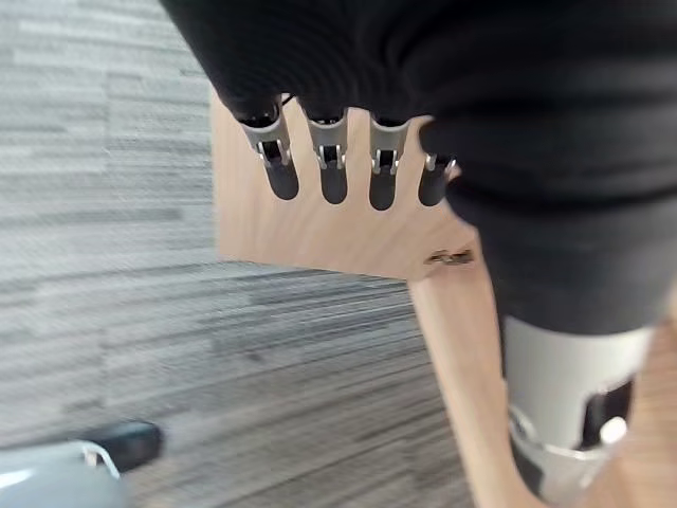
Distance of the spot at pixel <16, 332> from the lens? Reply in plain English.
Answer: The camera is 444 millimeters from the spot at pixel <16, 332>.
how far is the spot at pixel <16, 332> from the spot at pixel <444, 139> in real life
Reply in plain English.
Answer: Best guess: 610 millimeters.
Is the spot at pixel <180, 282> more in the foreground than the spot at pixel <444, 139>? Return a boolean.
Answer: false
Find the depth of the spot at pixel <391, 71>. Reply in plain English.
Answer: I'd estimate 67 millimeters.
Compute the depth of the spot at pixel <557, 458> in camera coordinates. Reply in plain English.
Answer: 71 millimeters or so.
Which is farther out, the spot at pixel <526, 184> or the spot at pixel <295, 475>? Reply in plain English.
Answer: Probably the spot at pixel <295, 475>.
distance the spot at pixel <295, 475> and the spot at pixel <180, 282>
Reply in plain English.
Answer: 350 millimeters
